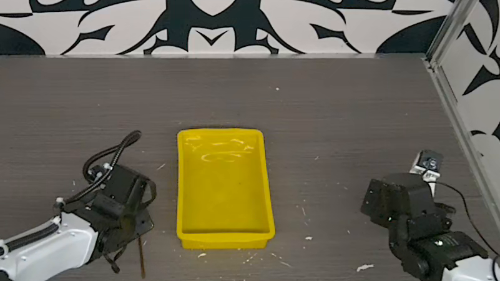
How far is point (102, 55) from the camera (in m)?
1.285
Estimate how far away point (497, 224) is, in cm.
97.4
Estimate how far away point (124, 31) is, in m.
1.223
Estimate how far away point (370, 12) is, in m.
1.181
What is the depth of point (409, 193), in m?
0.648
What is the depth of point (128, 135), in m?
0.757
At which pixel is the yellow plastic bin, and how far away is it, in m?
(224, 198), 0.971 m
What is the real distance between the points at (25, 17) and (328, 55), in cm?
79.5
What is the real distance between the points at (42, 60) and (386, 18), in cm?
90.1
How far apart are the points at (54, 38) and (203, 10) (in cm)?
39.6
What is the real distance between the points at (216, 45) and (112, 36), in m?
0.275
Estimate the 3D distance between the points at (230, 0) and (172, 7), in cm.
14.3
